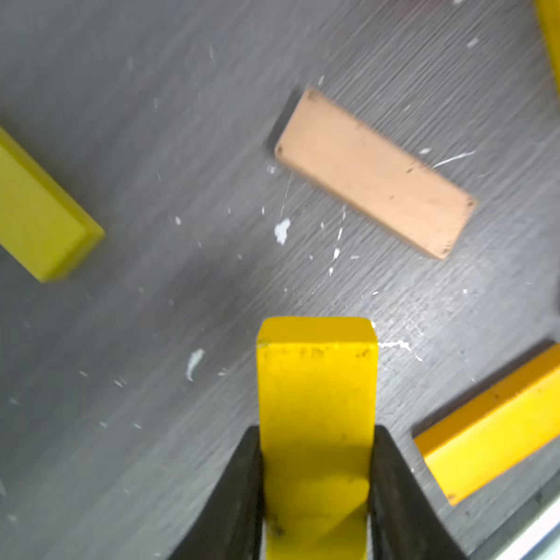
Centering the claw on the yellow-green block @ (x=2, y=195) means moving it thirteen centimetres to the left and six centimetres up.
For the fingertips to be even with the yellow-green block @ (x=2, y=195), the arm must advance six centimetres.
